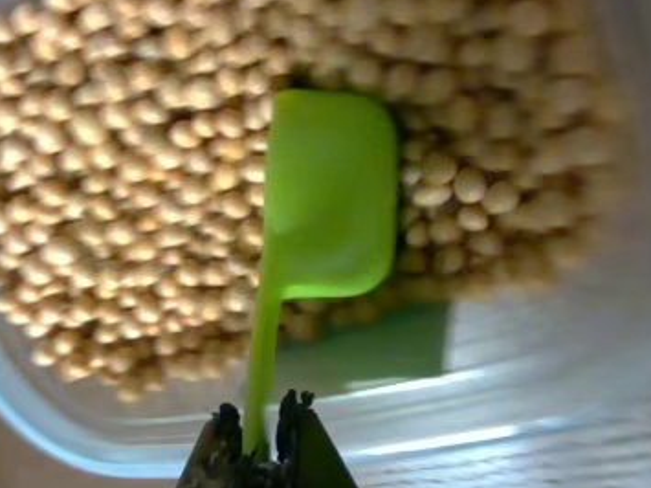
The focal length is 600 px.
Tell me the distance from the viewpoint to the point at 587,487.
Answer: Somewhere near 18.2 cm.
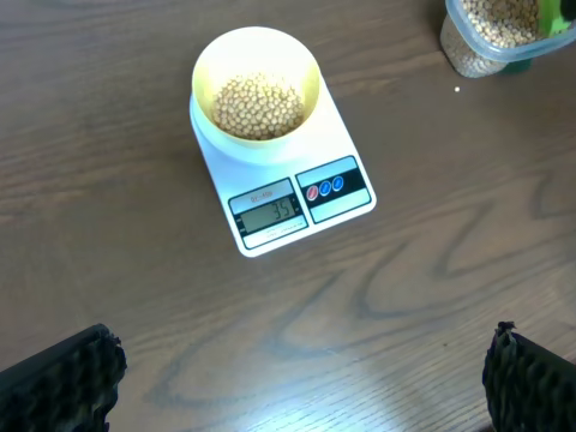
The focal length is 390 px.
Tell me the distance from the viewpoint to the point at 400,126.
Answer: Somewhere near 44.7 cm.
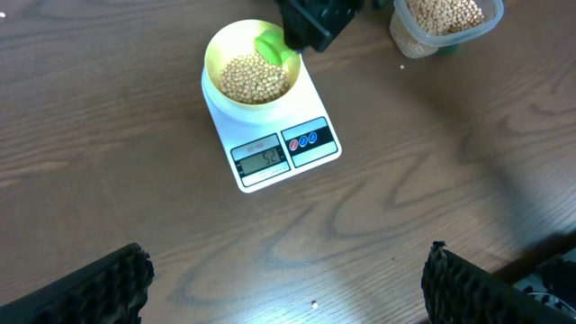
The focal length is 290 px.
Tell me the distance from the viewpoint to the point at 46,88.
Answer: Somewhere near 40.4 cm.
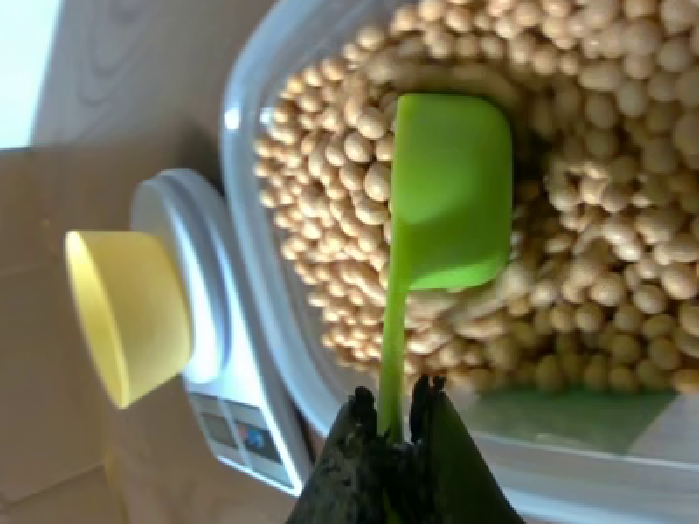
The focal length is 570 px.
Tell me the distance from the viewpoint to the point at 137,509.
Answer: Somewhere near 95.2 cm.
